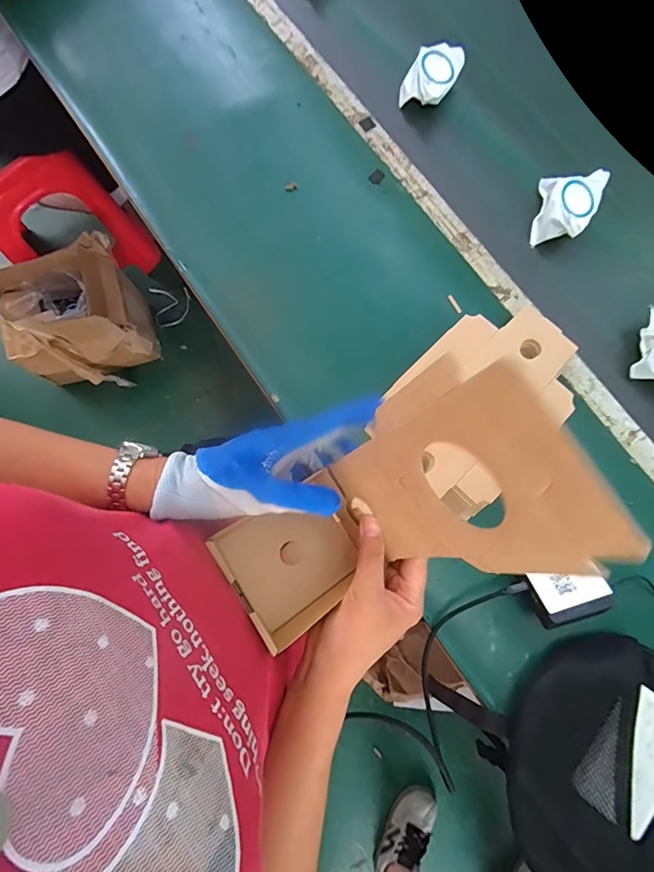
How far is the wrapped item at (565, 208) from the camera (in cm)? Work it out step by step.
Edges: (538, 185), (607, 185)
True span ≈ 10.2 cm
Apparent span = 607 - 538 = 69 px
Focal length ≈ 420 px
Depth = focal length × true span / apparent span = 420 × 10.2 / 69 = 62.1 cm
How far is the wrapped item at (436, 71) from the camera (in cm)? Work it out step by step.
Edges: (436, 44), (401, 108)
True span ≈ 11.5 cm
Apparent span = √((436 - 401)² + (108 - 44)²) = 73 px
Depth = focal length × true span / apparent span = 420 × 11.5 / 73 = 66.2 cm
